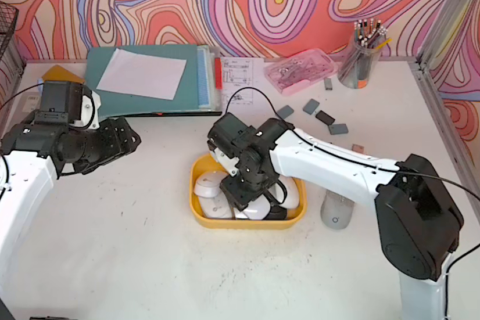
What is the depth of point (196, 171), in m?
0.94
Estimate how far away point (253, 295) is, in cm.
83.1
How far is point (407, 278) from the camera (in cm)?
53.6
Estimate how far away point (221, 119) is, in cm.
75.1
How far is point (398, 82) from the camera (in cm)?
118.5
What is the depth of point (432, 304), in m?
0.57
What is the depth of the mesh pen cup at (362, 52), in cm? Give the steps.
Actual size ≈ 19.4 cm
Edge pixels: (351, 87), (373, 18)
Size in the image = sqrt((373 - 351)^2 + (87 - 18)^2) = 72 px
Focal length ≈ 430 px
Distance = focal length * actual size / size in the image = 430 * 19.4 / 72 = 115.9 cm
